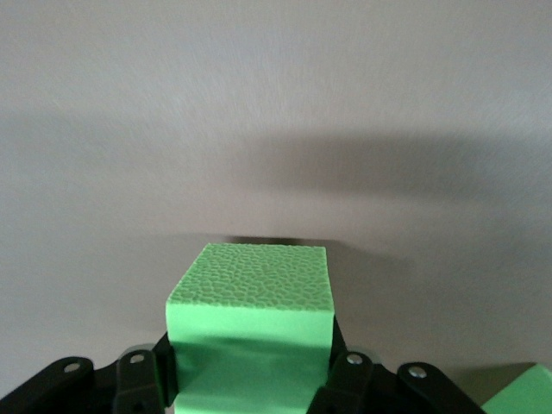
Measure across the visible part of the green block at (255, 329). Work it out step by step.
Actual span: about 5.7 cm
Opposite edges: (167, 329), (332, 329)
Span in the image = 332 - 167 = 165 px
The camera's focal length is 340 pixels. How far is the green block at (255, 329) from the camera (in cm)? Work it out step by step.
Distance from the camera = focal length * actual span / span in the image = 340 * 5.7 / 165 = 11.7 cm
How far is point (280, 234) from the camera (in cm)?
18.6
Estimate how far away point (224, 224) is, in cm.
18.8
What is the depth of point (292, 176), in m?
0.178
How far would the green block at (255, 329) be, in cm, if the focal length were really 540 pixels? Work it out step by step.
Distance from the camera = focal length * actual span / span in the image = 540 * 5.7 / 165 = 18.7 cm
